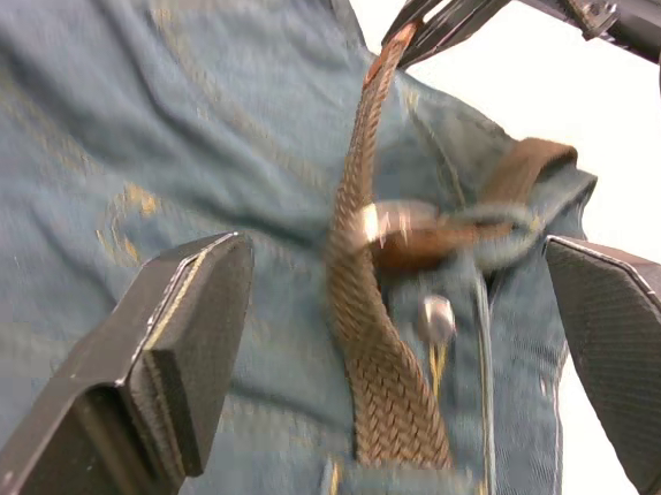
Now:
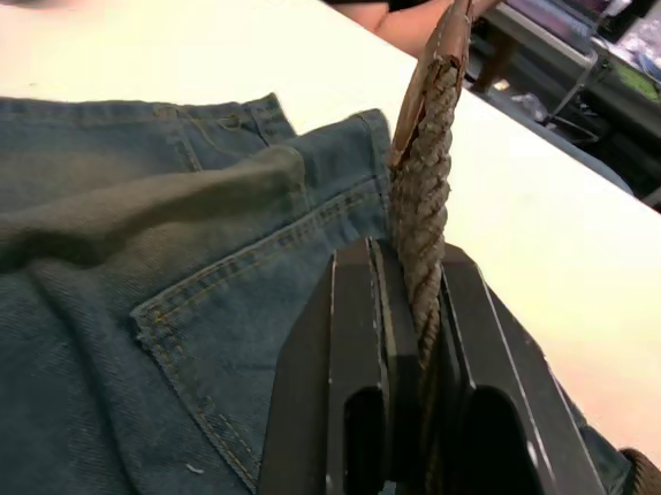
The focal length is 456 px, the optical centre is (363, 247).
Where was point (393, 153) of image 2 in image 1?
on the gripper
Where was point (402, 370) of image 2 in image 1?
on the gripper
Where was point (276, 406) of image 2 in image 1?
on the gripper
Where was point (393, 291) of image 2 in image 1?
on the gripper
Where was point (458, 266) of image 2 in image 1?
on the gripper
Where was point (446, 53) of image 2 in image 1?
moved
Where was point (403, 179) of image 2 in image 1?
on the gripper
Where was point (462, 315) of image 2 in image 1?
on the gripper
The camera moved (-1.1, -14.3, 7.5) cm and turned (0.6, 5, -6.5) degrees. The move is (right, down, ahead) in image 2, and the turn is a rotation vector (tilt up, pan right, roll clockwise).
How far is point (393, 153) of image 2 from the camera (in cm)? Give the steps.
In image 1: it moves with the camera, so can't triangulate
Estimated depth: about 8.6 cm
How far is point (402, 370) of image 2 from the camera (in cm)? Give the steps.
In image 1: it moves with the camera, so can't triangulate
Estimated depth: about 6.1 cm
